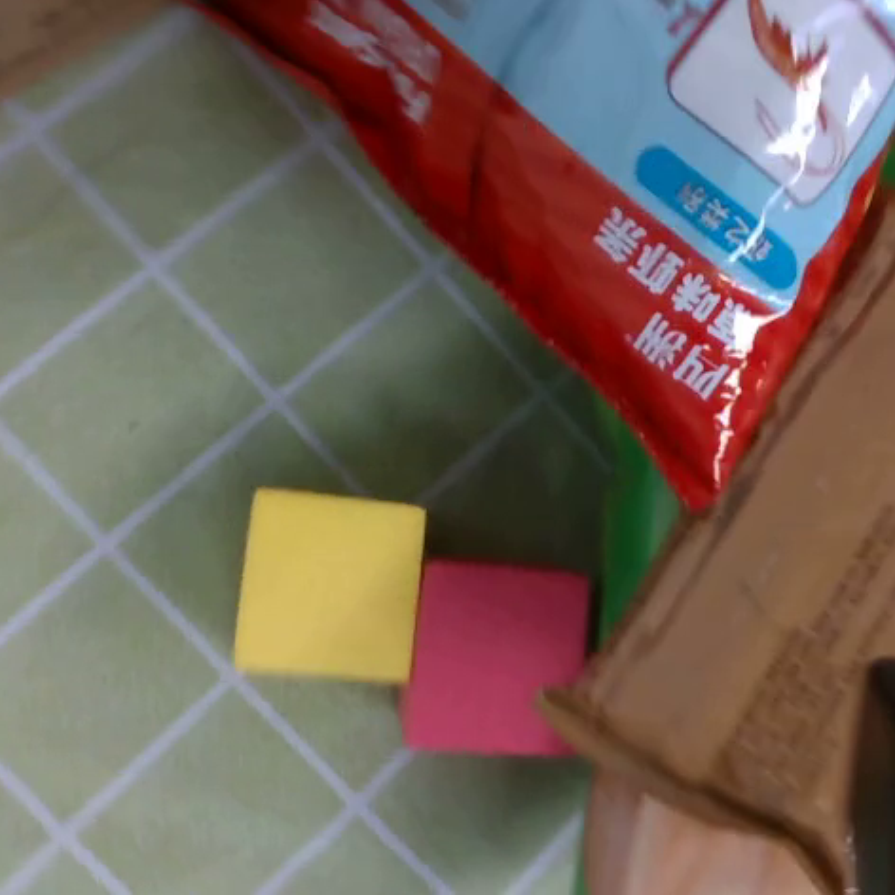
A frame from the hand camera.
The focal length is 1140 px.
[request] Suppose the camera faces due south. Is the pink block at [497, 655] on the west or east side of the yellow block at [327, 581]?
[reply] west
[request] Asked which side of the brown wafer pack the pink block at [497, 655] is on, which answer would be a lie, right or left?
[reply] right
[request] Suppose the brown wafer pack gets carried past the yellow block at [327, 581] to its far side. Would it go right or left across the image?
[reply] left
